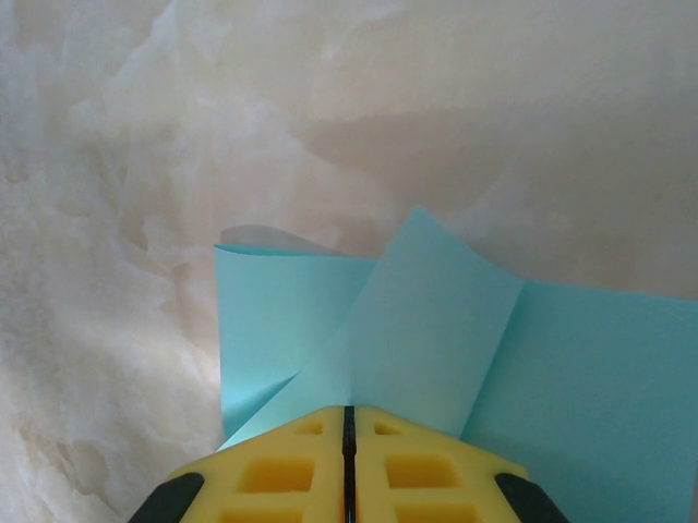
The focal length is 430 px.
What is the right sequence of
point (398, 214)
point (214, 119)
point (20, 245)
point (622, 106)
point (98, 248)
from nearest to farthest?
point (622, 106), point (398, 214), point (214, 119), point (98, 248), point (20, 245)

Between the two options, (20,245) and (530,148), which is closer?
(530,148)

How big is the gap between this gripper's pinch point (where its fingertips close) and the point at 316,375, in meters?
0.014

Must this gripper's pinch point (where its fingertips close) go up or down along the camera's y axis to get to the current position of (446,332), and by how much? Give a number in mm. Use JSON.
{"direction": "up", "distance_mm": 23}

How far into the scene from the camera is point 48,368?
0.173 metres

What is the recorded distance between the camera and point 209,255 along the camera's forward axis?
0.110 meters

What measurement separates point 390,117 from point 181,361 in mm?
91

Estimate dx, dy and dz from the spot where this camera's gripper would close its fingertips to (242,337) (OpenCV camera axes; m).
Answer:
(-0.027, -0.017, 0.015)

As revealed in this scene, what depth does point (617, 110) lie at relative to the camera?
6.1 centimetres

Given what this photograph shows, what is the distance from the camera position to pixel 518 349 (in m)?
0.073

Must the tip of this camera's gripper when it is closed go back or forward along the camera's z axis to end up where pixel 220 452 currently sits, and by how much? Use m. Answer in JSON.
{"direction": "back", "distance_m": 0.023}

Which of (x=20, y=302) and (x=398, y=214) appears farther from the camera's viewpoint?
(x=20, y=302)

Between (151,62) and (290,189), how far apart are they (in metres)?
0.055

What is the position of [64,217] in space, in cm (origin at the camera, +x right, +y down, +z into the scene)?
(-9.8, -1.7, 14.6)

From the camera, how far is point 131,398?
0.143m

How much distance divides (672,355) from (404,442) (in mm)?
43

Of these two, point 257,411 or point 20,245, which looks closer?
point 257,411

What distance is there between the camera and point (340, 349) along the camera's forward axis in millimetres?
92

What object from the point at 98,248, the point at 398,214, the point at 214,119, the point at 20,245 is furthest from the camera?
the point at 20,245

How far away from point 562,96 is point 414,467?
6.3cm

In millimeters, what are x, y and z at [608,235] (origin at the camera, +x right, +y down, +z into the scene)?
(39, -5, 64)

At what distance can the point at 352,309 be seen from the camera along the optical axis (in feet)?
0.293

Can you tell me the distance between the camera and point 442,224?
77mm

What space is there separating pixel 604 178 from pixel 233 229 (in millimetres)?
78

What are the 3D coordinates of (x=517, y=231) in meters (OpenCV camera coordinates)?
(0.028, -0.006, 0.071)

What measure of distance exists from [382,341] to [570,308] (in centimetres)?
3.5

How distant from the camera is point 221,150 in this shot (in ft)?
0.335
